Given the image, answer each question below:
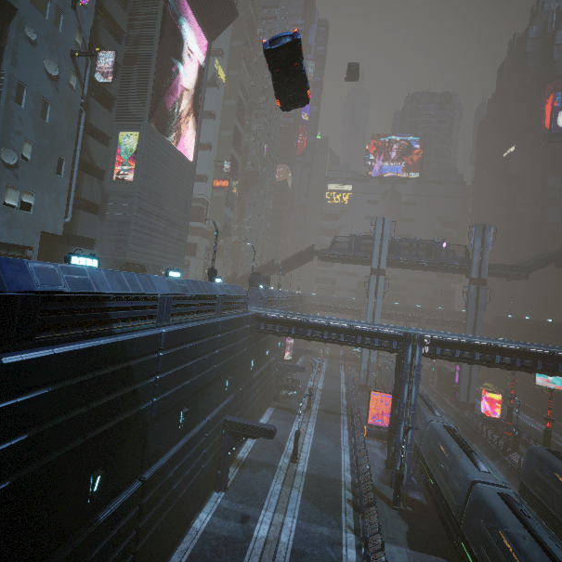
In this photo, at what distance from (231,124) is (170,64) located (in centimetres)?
1667

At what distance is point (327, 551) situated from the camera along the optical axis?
16479 mm

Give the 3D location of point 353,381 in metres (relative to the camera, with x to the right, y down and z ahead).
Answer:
(11.72, 16.24, 48.09)

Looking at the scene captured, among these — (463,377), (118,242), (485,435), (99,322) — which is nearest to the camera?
(99,322)

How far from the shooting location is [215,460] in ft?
64.5

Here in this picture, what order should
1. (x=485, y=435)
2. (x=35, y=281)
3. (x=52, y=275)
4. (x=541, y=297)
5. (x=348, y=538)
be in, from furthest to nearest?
1. (x=541, y=297)
2. (x=485, y=435)
3. (x=348, y=538)
4. (x=52, y=275)
5. (x=35, y=281)

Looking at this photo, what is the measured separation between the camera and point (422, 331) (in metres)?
24.3

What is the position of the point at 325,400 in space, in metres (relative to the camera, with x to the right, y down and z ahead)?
(6.02, 16.19, 40.14)

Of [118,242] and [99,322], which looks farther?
[118,242]

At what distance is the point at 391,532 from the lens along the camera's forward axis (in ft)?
60.2

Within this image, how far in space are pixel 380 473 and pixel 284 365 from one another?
1606cm

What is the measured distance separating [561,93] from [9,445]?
110 metres

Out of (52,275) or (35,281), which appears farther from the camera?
(52,275)

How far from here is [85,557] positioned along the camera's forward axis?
9.36 m

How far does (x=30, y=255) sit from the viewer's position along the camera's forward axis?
18930 millimetres

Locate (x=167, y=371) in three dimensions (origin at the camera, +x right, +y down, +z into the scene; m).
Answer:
(-4.92, 3.91, 12.88)

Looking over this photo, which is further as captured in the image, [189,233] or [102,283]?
[189,233]

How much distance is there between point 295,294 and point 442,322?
38.6 metres

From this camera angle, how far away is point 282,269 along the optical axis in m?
50.8

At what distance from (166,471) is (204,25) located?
138 ft

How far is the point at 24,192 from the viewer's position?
1830 cm

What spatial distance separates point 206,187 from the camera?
55788mm

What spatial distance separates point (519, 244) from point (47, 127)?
99.8m
